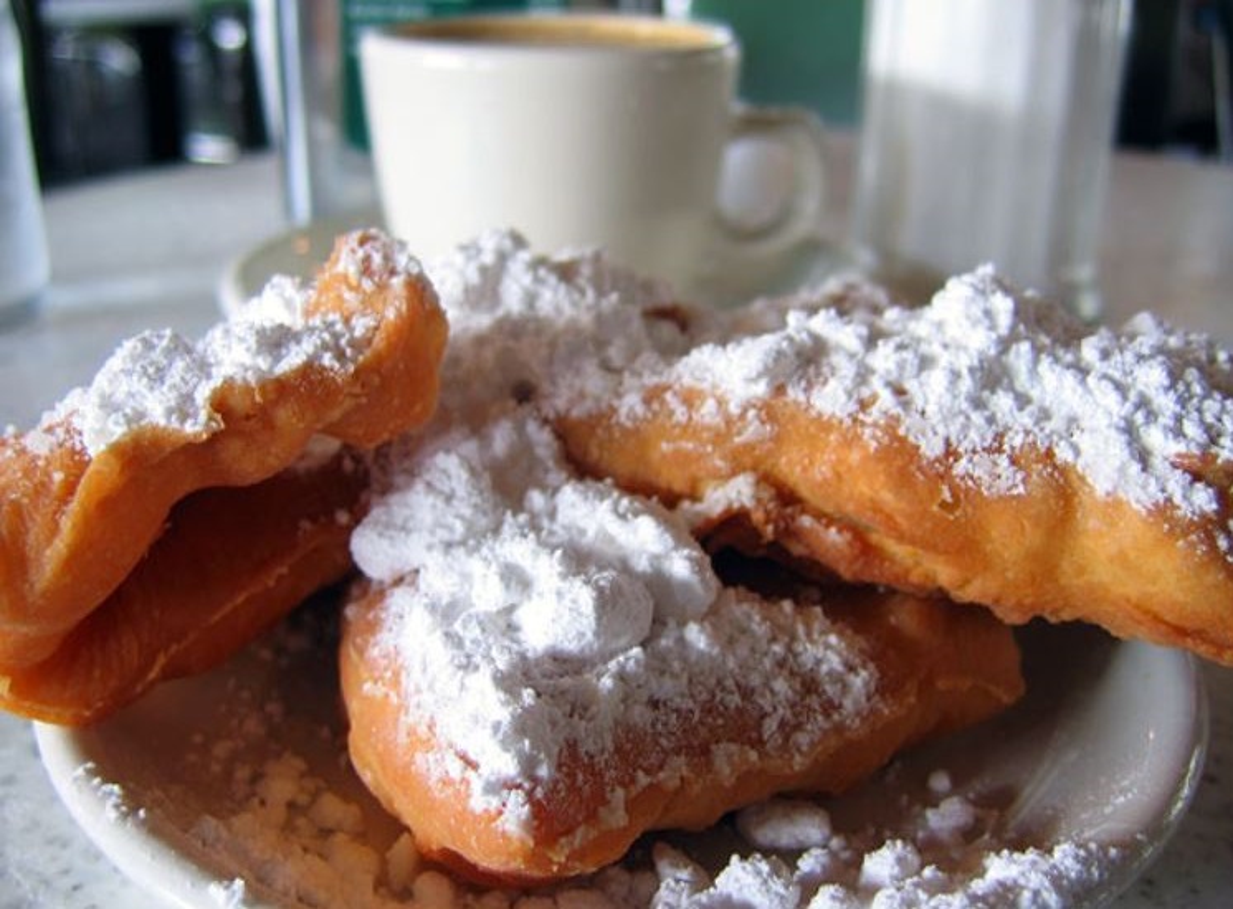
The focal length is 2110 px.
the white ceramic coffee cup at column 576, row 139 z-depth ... 44 cm
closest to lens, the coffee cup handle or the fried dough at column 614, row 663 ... the fried dough
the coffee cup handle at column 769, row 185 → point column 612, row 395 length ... 18 cm
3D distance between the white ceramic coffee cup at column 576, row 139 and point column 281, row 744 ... 17 cm
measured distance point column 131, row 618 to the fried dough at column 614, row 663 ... 7 cm
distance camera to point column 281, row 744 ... 32 cm
